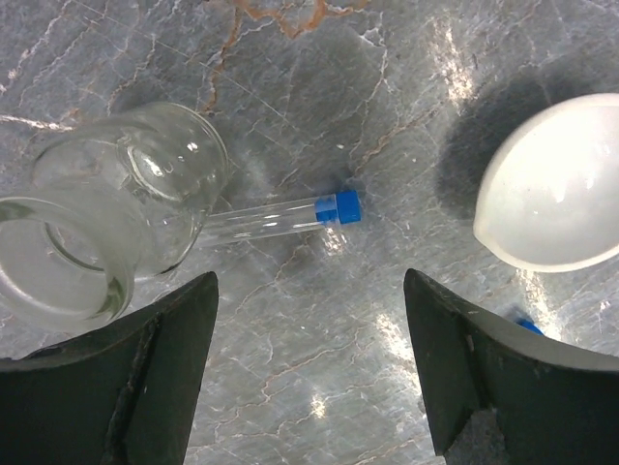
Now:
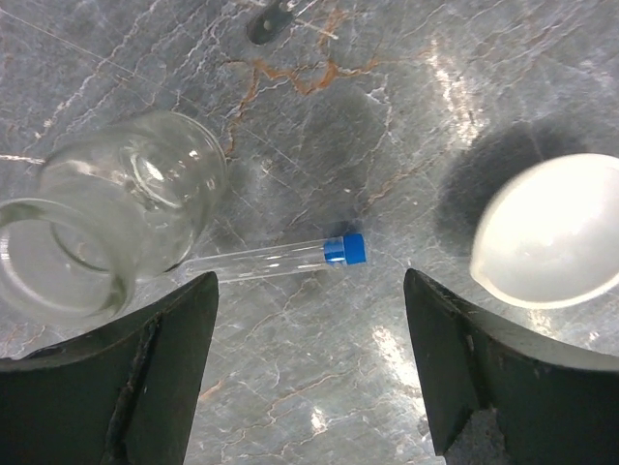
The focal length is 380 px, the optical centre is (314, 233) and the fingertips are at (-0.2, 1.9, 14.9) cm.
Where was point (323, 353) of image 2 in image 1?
[318, 326]
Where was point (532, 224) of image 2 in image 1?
[541, 179]
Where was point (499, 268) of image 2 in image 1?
[506, 229]
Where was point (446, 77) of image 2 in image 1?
[447, 14]
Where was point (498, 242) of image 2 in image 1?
[504, 200]
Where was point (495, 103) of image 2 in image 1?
[501, 44]
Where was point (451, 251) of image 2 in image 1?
[453, 213]
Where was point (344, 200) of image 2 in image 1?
[337, 157]
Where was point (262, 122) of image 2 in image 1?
[246, 70]
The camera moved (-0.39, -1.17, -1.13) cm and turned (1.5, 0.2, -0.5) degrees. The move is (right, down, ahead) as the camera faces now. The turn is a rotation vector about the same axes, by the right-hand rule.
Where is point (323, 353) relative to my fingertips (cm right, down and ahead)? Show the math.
Same point in image 1: (318, 326)
Lens distortion: small
Corrected for the turn = (318, 326) rotated by (-1.5, -0.2, 0.5) degrees = (316, 337)
Disparity in y = 337 − 353 = -16 px
Pixels from centre = 337 − 233 = 104 px
Depth = (focal length × move down − pixels from centre × move ahead) ÷ disparity = (380 × (-1.17) − 104 × (-1.13)) ÷ (-16) = (-444.6 − (-117.52)) ÷ (-16) = -327.08 ÷ (-16) = 20.4 cm
Right of the camera = (x − centre x) × depth ÷ focal length = (323 − 314) × 20.4 ÷ 380 = 0.5 cm
Down from the camera = (y − centre y) × depth ÷ focal length = (353 − 233) × 20.4 ÷ 380 = 6.4 cm
From the fingertips = (right, down, depth) − fingertips = (0.5, 6.4, 20.4) − (-0.2, 1.9, 14.9) = (0.7, 4.5, 5.5) cm
Between the fingers? no
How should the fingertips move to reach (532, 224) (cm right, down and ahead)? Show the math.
Same point in image 1: (541, 179)
Lens distortion: small
Corrected for the turn = (541, 179) rotated by (-1.5, -0.2, 0.5) degrees = (539, 191)
Disparity in y = 191 − 224 = -33 px
Pixels from centre = 191 − 233 = -42 px
Depth = (focal length × move down − pixels from centre × move ahead) ÷ disparity = (380 × (-1.17) − (-42) × (-1.13)) ÷ (-33) = (-444.6 − 47.46) ÷ (-33) = -492.06 ÷ (-33) = 14.9 cm
Right of the camera = (x − centre x) × depth ÷ focal length = (532 − 314) × 14.9 ÷ 380 = 8.5 cm
Down from the camera = (y − centre y) × depth ÷ focal length = (224 − 233) × 14.9 ÷ 380 = -0.4 cm
From the fingertips = (right, down, depth) − fingertips = (8.5, -0.4, 14.9) − (-0.2, 1.9, 14.9) = (8.7, -2.3, 0.0) cm
Between the fingers? no
